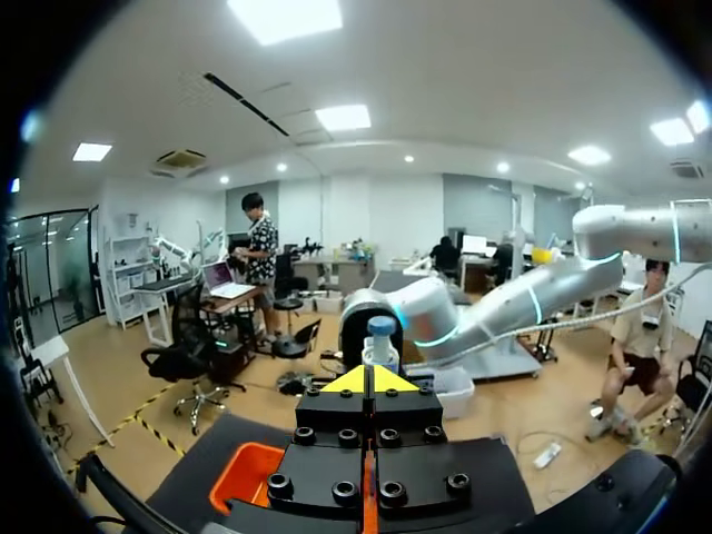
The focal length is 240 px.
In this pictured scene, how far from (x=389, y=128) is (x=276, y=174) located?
277.1 centimetres

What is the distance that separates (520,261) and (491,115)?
1784mm

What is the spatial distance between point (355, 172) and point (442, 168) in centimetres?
180.3

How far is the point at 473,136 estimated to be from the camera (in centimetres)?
269.9

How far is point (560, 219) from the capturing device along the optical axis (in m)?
4.300

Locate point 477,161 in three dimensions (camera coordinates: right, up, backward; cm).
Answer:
(198.8, 209.6, -354.1)

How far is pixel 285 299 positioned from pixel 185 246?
362.9 cm

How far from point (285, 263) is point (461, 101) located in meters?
3.763

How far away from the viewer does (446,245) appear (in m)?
4.116

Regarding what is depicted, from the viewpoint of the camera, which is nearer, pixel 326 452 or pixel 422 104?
pixel 326 452

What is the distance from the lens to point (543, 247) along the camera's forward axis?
177.90 inches

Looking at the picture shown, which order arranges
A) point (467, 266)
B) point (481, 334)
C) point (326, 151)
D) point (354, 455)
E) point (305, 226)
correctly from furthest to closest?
1. point (305, 226)
2. point (467, 266)
3. point (326, 151)
4. point (481, 334)
5. point (354, 455)

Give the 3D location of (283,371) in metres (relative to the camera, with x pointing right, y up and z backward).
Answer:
(-0.770, -0.850, -1.954)

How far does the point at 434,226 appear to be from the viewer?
4810mm

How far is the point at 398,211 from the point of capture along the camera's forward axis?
15.802ft

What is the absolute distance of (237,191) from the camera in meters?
5.142

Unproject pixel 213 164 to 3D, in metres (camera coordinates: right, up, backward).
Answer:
(-2.767, 2.055, -3.208)

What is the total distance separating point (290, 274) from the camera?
418.7 centimetres

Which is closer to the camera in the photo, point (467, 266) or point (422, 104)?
point (422, 104)

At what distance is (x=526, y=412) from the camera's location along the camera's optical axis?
122.1 cm

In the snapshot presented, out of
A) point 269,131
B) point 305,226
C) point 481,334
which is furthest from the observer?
point 305,226

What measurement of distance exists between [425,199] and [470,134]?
211.2cm

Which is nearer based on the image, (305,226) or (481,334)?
(481,334)
